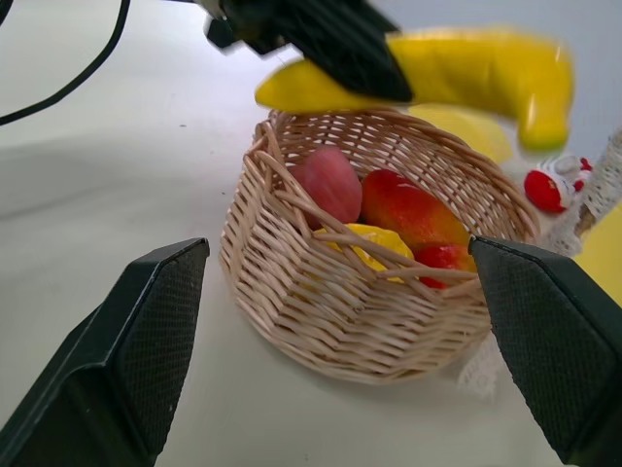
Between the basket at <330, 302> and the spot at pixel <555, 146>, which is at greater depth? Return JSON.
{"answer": "basket at <330, 302>"}
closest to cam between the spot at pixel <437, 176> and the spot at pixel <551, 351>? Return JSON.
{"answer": "spot at pixel <551, 351>"}
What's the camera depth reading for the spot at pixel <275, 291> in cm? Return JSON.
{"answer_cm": 21.1}
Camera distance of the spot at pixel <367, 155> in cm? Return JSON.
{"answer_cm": 33.2}
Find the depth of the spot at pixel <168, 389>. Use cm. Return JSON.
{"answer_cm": 7.2}
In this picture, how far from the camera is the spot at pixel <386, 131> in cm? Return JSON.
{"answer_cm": 32.0}
